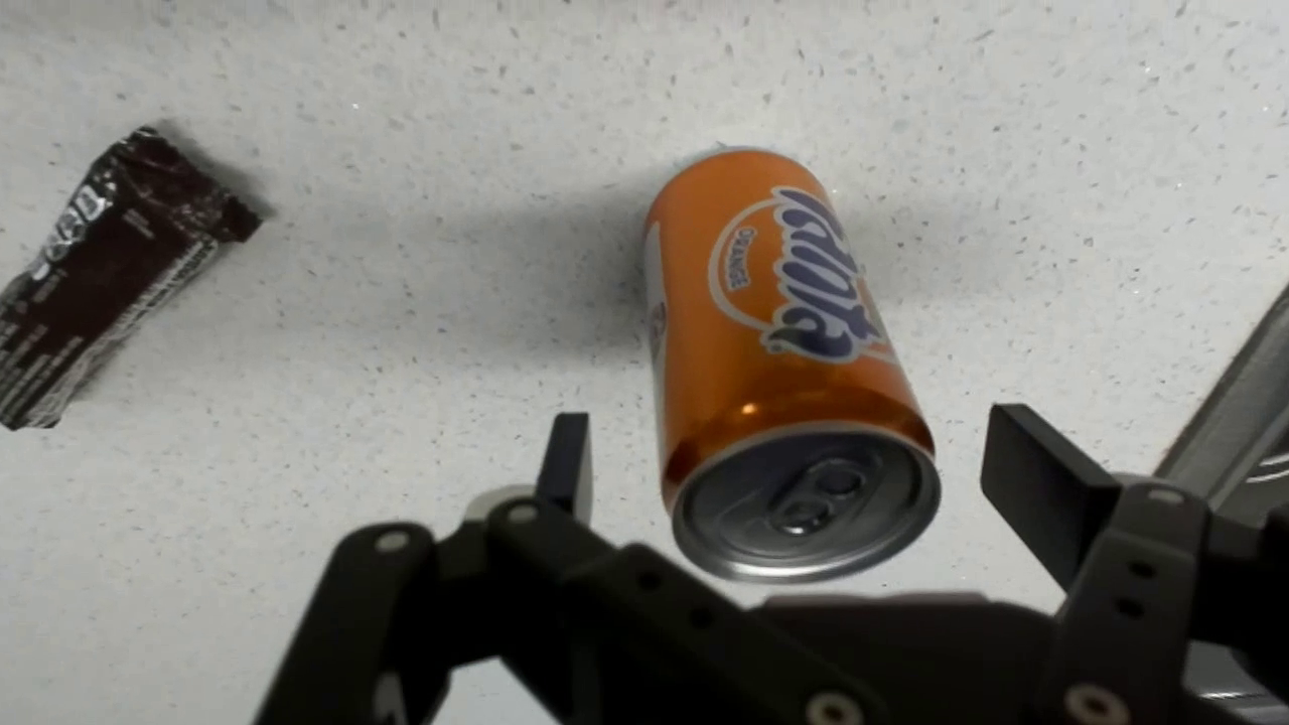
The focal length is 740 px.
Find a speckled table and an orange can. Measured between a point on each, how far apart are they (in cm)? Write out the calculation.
Speckled table: at (424, 91), depth ≈ 19.1 cm
Orange can: at (776, 291), depth ≈ 15.8 cm
Difference in the image plane ≈ 10.2 cm
Depth difference = 19.1 - 15.8 = 3.3 cm
Straight-line distance = √(difference in the image plane² + depth difference²) = √(10.2² + 3.3²) = 10.7 cm
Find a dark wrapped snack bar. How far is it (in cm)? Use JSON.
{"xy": [111, 263], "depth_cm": 19.3}
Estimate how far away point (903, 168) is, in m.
0.214
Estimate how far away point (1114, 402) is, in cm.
28.8
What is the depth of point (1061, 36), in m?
0.190
